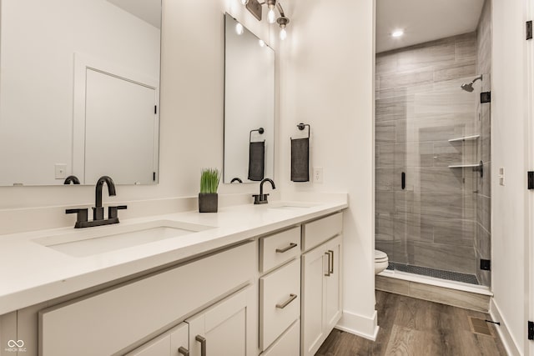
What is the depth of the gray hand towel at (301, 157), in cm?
209.8
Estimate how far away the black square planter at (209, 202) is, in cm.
145.0
